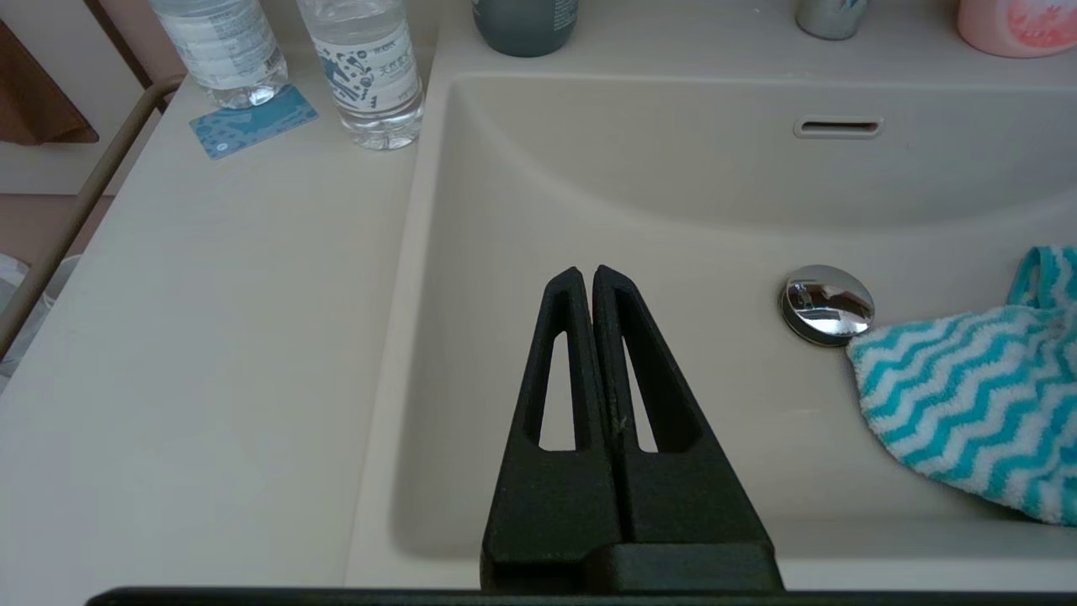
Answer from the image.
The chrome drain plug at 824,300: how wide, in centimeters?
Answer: ~7 cm
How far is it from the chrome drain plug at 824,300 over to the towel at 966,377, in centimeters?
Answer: ~10 cm
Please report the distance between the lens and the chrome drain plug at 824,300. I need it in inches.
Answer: ~17 in
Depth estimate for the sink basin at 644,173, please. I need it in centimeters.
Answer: ~44 cm
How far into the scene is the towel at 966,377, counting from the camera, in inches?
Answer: ~15 in
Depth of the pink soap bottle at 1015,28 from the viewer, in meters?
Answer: ~0.38 m
